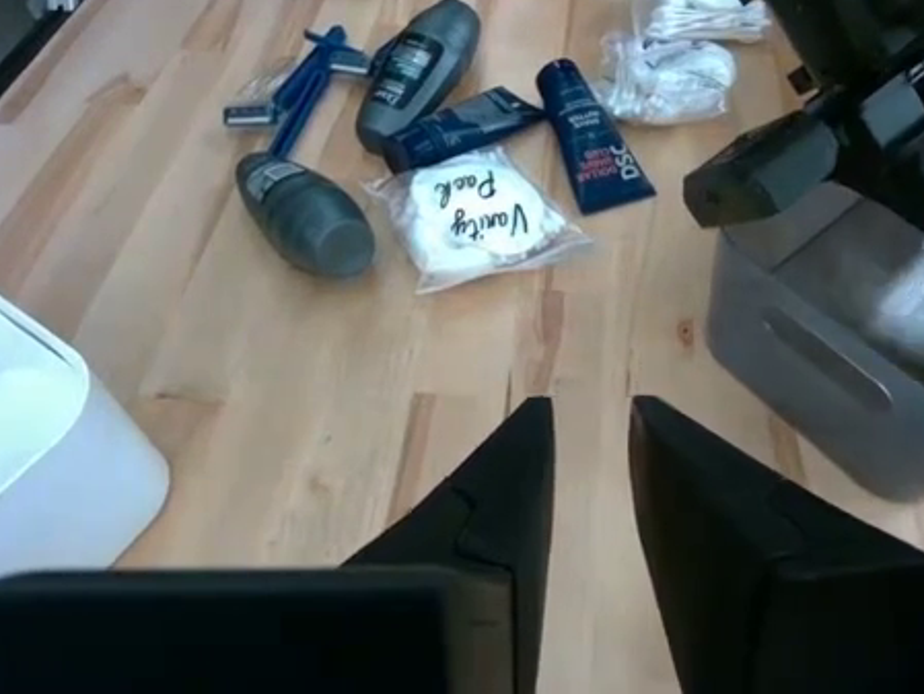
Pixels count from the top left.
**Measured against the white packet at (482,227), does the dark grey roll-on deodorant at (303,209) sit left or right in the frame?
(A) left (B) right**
A

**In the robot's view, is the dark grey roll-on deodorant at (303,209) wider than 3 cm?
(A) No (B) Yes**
B

